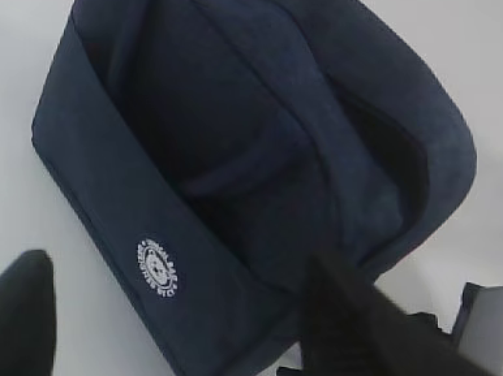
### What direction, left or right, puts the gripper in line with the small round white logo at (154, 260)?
Relative to the end effector, the small round white logo at (154, 260) falls on the left.

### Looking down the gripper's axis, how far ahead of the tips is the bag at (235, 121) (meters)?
The remaining forward travel before the fingers are even with the bag at (235, 121) is 0.158 meters.

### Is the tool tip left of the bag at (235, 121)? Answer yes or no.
Yes.

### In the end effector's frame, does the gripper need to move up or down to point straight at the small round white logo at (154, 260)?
To aim directly at the small round white logo at (154, 260), the end effector must shift, in its own frame, down.

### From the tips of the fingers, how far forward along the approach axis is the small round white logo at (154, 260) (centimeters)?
Counting only the direction the gripper points, the small round white logo at (154, 260) is ahead of the jaw tips by 19.8 centimeters.

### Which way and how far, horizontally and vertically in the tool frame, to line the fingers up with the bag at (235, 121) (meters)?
To line the gripper up with the bag at (235, 121) in its own frame, it should move 0.026 meters right and 0.025 meters down.

